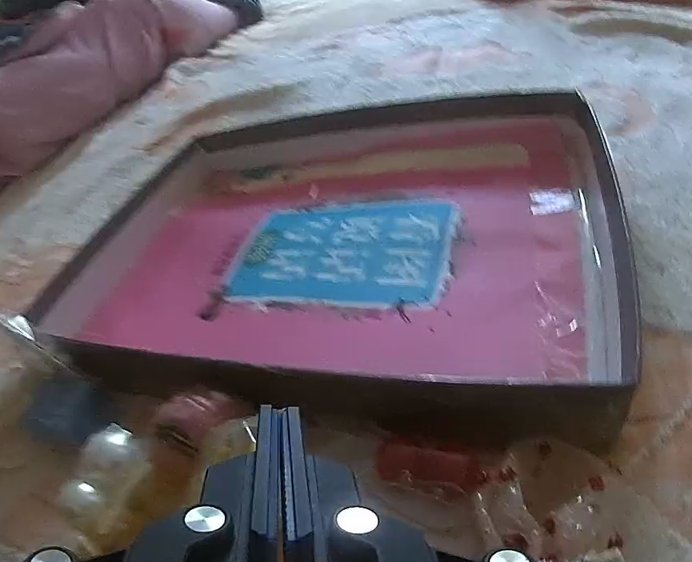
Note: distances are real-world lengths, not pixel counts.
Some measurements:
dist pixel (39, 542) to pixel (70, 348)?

About 9.7 centimetres

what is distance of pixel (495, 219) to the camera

About 25.4 centimetres

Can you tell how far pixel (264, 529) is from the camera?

About 7.5 centimetres

